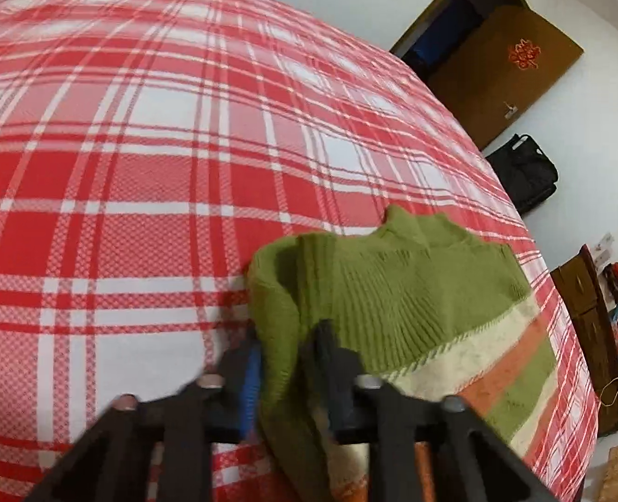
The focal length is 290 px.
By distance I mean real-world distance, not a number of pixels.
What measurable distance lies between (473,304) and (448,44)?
13.884 feet

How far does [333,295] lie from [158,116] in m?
0.16

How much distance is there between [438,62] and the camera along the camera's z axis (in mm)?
2962

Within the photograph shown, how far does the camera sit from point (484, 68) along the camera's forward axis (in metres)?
1.87

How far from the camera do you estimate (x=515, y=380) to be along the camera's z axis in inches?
7.97

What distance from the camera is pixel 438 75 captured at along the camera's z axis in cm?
231.5

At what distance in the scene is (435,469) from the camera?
2.14 inches

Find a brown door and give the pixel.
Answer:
(506, 65)

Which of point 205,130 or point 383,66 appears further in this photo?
point 383,66

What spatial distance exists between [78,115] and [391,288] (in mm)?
231

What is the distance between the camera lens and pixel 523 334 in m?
0.26

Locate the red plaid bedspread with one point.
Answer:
[112,148]

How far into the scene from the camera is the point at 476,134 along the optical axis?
207.8 cm

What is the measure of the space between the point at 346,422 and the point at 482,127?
2746mm

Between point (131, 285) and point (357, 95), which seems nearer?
point (131, 285)

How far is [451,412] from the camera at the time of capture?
63 mm

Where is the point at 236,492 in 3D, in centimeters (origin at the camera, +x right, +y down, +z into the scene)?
(-2.6, 9.5, 7.8)

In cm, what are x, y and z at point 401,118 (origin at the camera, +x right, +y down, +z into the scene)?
(16.1, -22.6, 42.9)

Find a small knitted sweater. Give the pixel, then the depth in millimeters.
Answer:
(409, 291), 183 millimeters

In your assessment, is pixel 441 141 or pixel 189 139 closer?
pixel 189 139

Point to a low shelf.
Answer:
[589, 334]

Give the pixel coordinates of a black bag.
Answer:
(525, 171)
